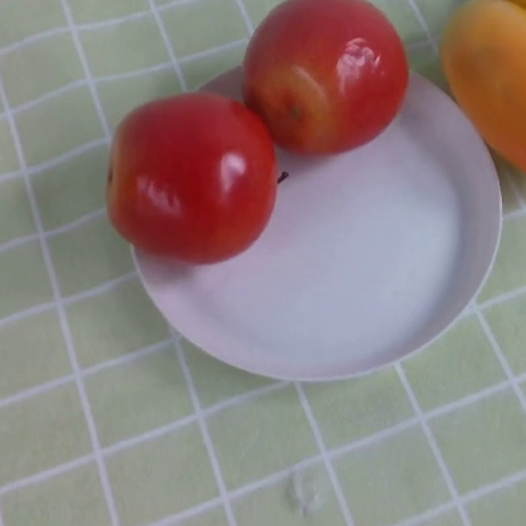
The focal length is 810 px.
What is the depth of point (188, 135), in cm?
35.7
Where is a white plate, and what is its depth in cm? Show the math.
Location: (373, 252)
Opposite edges: (202, 349), (490, 157)
Apparent size = √((490 − 202)² + (349 − 157)²) = 346 px
Physical size ≈ 17.5 cm
Depth = focal length × physical size / apparent size = 810 × 17.5 / 346 = 41.0 cm
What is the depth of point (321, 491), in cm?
36.7
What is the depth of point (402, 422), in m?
0.381
